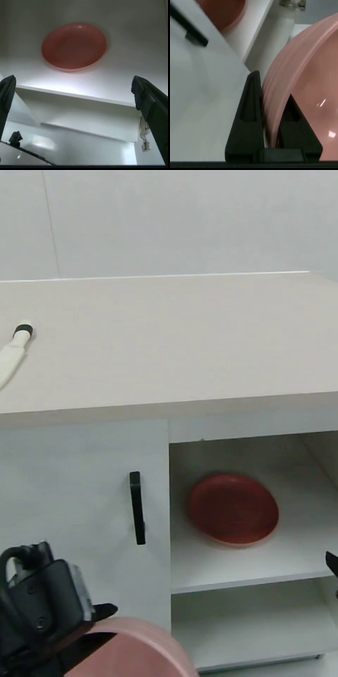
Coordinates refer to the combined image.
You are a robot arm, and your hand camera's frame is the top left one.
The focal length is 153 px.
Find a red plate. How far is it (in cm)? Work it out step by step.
Location: (74, 46)
Edges: (42, 54), (106, 38)
Size in the image = √((106 − 42)² + (54 − 38)²) = 66 px
Physical size ≈ 15.7 cm
Depth = focal length × physical size / size in the image = 153 × 15.7 / 66 = 36.4 cm
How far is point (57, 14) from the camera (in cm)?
45.3
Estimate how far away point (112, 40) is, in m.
0.372
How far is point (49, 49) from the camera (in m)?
0.387
